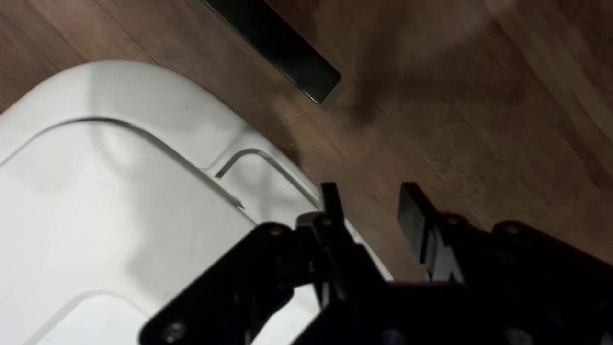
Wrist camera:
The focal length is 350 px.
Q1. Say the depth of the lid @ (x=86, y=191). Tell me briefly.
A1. Around 20.8cm.

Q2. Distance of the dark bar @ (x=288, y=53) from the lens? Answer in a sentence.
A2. The camera is 73.5cm from the dark bar @ (x=288, y=53).

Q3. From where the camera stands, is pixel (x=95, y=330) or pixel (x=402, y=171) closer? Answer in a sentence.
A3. It's pixel (x=95, y=330).

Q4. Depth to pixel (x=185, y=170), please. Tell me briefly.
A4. Roughly 21.6cm.

